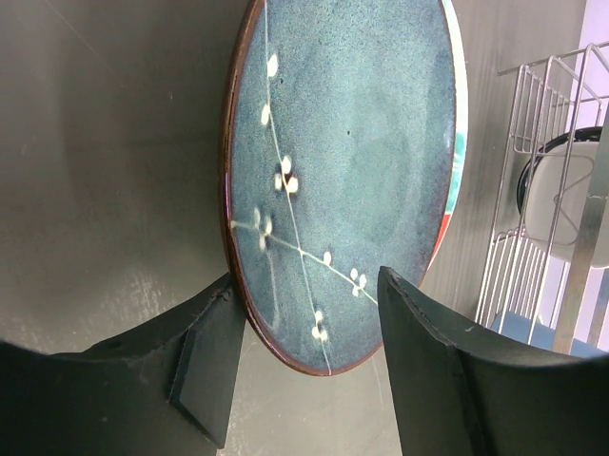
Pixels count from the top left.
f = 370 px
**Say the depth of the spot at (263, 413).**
8.8in.

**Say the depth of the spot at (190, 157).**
6.3in.

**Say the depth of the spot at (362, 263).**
8.7in.

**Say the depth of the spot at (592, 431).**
1.5in.

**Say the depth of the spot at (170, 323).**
3.5in.

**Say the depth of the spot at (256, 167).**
5.7in.

